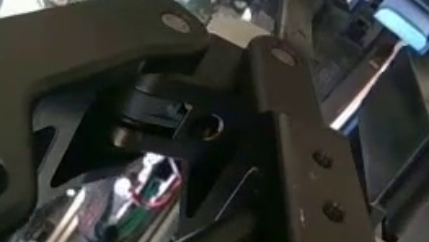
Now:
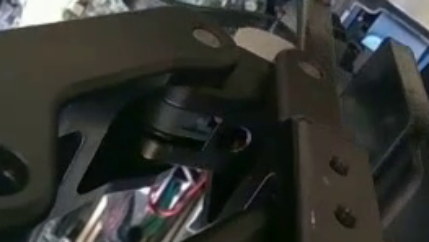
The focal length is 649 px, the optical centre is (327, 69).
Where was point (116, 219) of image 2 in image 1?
[94, 215]
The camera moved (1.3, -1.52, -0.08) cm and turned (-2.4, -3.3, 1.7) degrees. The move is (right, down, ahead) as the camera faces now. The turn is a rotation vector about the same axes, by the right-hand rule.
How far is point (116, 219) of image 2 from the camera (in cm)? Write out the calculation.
Match in image 1: (94, 215)
Lens distortion: small
Without the rotation = (94, 215) rotated by (2.4, 3.3, -1.7) degrees = (141, 190)
Parallax in y = 190 − 219 = -29 px
Pixels from centre = 190 − 69 = 121 px
Depth = (focal length × move down − pixels from centre × move ahead) ÷ parallax = (649 × (-1.52) − 121 × (-0.08)) ÷ (-29) = (-986.48 − (-9.68)) ÷ (-29) = -976.8 ÷ (-29) = 33.7 cm
